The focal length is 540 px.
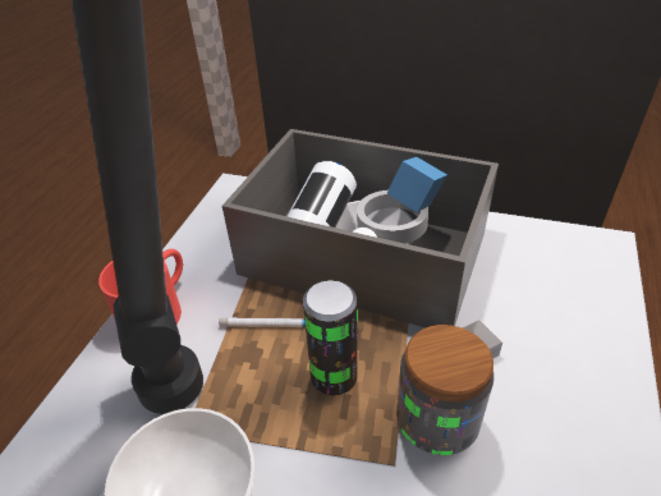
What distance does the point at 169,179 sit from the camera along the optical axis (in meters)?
2.285

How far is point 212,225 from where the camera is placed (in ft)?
2.724

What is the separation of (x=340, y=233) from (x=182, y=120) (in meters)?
2.285

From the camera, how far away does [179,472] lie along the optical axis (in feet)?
1.734

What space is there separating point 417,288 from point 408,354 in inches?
5.42

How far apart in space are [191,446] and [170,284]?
0.666 ft

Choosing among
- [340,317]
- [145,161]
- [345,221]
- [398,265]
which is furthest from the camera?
[345,221]

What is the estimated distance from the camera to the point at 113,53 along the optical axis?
35.1 centimetres

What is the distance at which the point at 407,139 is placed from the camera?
103.5 centimetres

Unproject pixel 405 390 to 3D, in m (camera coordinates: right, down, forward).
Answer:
(0.070, 0.133, 0.503)

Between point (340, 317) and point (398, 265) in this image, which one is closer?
point (340, 317)

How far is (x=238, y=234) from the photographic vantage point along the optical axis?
2.251 feet

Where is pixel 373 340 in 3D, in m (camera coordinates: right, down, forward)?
(0.052, 0.112, 0.648)

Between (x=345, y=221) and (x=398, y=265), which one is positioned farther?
(x=345, y=221)

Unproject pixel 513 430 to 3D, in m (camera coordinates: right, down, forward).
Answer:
(0.188, 0.188, 0.558)

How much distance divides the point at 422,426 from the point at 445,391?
6.1cm

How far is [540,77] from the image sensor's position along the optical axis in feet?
2.921

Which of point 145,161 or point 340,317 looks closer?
point 145,161

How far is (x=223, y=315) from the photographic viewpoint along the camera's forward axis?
0.690 meters

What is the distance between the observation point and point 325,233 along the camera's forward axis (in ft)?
2.046

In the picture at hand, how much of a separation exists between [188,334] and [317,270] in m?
0.182

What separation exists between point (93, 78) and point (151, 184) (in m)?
0.094

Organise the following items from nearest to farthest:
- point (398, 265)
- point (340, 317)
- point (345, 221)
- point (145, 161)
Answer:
point (145, 161) → point (340, 317) → point (398, 265) → point (345, 221)
